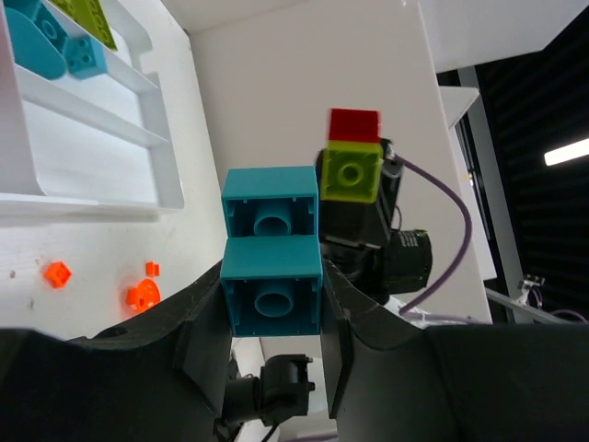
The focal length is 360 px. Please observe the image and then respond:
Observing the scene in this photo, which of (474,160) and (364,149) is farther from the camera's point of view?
(474,160)

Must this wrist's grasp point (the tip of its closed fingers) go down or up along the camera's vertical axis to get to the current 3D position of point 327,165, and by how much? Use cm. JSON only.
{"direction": "up", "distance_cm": 5.4}

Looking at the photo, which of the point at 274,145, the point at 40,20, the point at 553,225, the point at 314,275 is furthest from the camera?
the point at 553,225

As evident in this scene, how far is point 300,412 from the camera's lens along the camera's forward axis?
20.20 inches

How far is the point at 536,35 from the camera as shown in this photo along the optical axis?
147.1 centimetres

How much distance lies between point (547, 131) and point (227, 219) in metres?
3.570

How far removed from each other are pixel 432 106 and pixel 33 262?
2.634ft

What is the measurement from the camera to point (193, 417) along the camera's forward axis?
0.268 ft

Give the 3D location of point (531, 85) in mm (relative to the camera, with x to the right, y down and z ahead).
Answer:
(1964, -1177, 2973)

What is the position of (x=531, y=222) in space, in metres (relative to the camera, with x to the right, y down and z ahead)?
(2.200, -0.035, 3.335)

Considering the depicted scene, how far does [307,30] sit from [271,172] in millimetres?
843

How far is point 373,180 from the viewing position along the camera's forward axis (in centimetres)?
22.1

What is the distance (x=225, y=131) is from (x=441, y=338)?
0.889 meters

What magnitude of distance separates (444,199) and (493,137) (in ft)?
10.124

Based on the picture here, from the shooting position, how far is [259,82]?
861 millimetres

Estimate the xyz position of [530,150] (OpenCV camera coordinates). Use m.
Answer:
(2.068, -0.667, 3.145)

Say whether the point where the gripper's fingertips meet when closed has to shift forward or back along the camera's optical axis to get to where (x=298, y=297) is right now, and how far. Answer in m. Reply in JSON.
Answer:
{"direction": "back", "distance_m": 0.020}

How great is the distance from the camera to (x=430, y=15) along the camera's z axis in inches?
46.57

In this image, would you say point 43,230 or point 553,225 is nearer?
point 43,230

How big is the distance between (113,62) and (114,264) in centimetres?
23.9

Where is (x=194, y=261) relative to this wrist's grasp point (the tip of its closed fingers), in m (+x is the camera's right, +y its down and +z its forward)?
(-0.162, 0.043, 0.443)

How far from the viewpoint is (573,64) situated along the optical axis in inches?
101.14

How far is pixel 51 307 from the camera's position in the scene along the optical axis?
29.1 cm

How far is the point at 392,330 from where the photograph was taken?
7.5cm

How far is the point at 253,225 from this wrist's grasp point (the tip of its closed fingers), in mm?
30

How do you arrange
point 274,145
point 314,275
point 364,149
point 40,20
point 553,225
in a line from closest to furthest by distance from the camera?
1. point 314,275
2. point 364,149
3. point 40,20
4. point 274,145
5. point 553,225

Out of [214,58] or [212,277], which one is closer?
[212,277]
